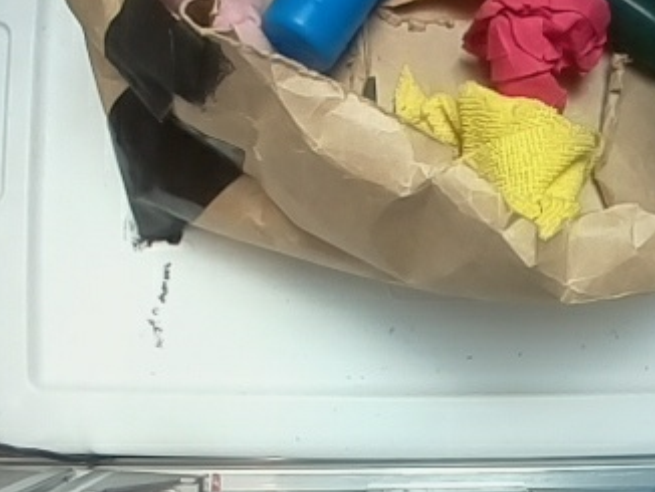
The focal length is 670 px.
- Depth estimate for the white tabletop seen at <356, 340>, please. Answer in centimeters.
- 27.0 cm
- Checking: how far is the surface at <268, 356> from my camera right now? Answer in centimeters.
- 27.2 cm
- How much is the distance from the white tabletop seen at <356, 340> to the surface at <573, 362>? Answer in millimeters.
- 89 mm
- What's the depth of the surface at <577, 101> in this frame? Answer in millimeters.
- 277 mm
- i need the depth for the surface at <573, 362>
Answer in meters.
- 0.263 m
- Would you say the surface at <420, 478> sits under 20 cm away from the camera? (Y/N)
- N
